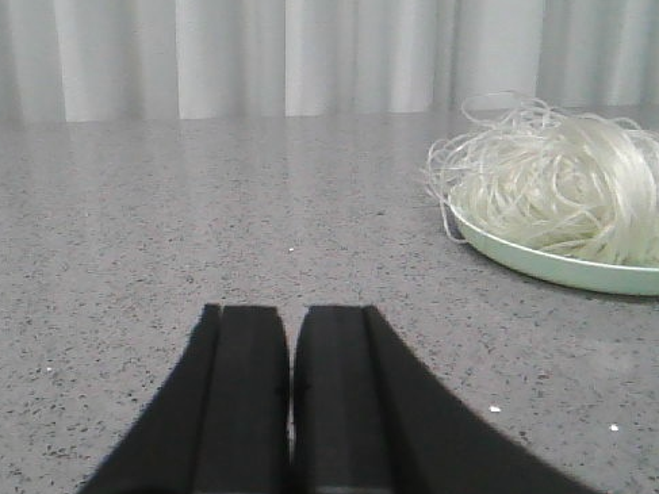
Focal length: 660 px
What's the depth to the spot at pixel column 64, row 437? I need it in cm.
25.6 centimetres.
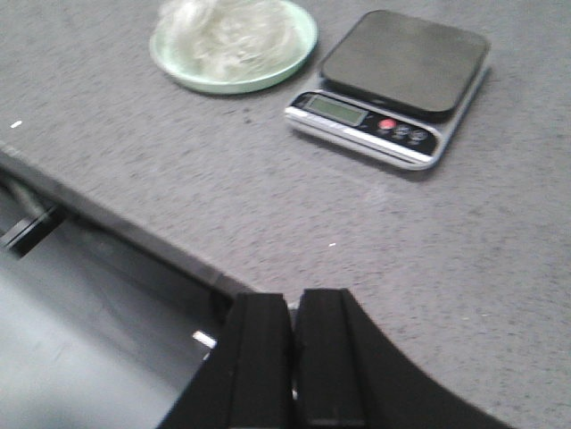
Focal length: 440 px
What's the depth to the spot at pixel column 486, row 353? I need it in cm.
29.1 centimetres.
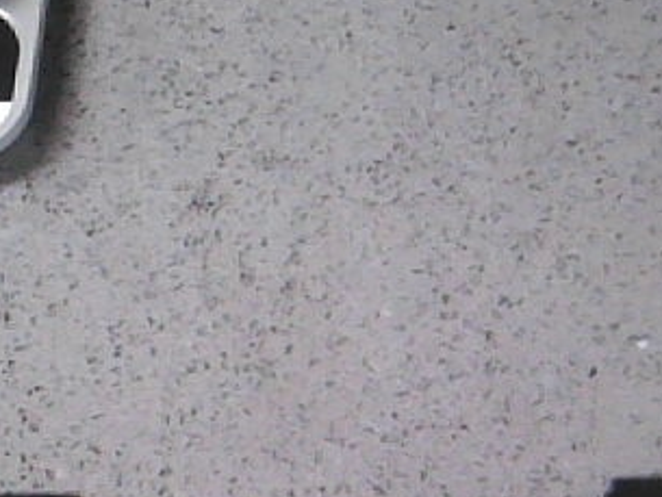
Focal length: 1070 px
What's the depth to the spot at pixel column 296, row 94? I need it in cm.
31.5 centimetres.
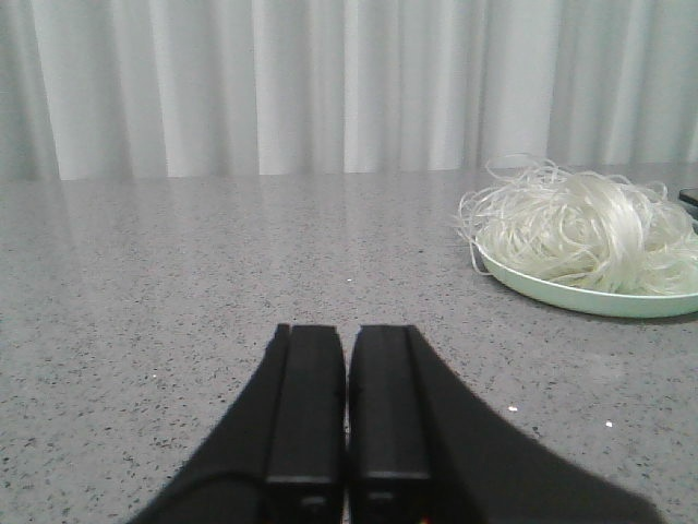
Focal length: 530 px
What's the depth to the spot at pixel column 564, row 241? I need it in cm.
36.5 centimetres.
